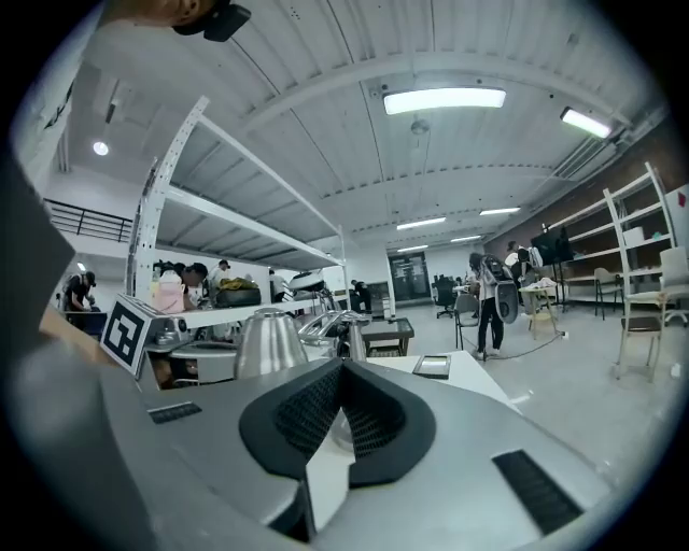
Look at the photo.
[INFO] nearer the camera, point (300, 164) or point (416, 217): point (300, 164)
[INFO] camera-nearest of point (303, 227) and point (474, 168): point (303, 227)
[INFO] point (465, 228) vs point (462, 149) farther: point (465, 228)
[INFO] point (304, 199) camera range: 4.2 ft
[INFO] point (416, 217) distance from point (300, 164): 11.0 ft
